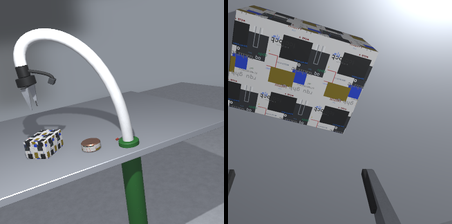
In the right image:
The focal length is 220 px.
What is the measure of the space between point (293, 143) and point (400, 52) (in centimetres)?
21.6

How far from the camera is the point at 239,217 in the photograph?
0.440 m

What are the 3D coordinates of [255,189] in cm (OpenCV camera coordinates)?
(-16.5, 15.1, 40.6)

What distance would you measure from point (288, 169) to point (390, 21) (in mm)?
288

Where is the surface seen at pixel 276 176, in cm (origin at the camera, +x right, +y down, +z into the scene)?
(-11.8, 12.0, 39.6)

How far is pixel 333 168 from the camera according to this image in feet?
1.320

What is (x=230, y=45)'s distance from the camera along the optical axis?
0.276 m

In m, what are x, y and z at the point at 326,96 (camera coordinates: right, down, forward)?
(-0.015, -0.017, 0.245)

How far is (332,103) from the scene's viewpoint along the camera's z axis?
249mm

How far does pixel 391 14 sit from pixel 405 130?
0.600ft

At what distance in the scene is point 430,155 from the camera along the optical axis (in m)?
0.413

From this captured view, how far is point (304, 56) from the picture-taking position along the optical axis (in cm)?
21.9

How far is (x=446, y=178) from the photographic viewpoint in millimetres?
446

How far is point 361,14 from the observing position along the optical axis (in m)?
0.283

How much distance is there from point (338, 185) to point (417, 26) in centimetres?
29.8

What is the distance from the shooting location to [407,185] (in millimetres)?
445
